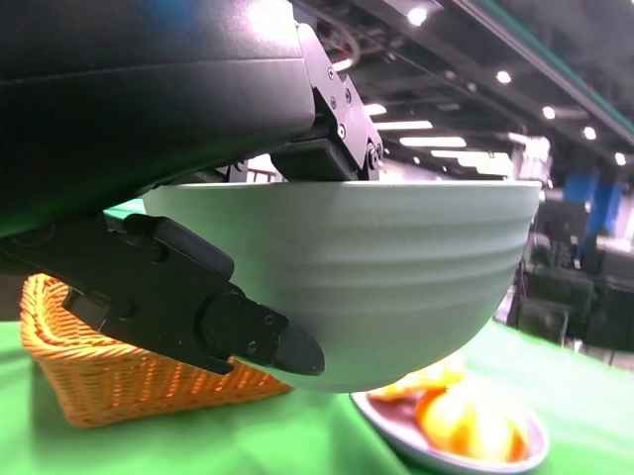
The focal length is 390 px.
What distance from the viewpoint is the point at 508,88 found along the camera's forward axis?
16.395 feet

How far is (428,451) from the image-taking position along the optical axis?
0.324m

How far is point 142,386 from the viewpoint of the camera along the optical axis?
313 mm

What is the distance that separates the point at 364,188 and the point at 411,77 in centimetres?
585.1

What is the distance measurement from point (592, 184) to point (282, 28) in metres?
6.600

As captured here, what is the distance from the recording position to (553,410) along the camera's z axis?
47.5 cm

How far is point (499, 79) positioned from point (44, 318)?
561.5 centimetres

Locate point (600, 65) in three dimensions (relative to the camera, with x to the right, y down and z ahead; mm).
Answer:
(3251, -2034, 4512)

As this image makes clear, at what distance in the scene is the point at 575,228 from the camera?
3373 mm

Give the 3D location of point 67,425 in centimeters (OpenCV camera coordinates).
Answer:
(-20.4, 14.8, 30.5)

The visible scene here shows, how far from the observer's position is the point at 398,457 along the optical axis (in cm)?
33.8

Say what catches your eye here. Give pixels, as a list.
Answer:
- bowl (376,278)

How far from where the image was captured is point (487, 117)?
18.257 feet

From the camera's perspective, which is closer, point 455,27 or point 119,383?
point 119,383

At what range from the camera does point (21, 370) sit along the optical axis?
0.360 meters

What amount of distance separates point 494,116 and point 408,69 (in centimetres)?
142.6

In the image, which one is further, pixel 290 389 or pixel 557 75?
pixel 557 75

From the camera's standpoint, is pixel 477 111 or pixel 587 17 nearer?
pixel 587 17
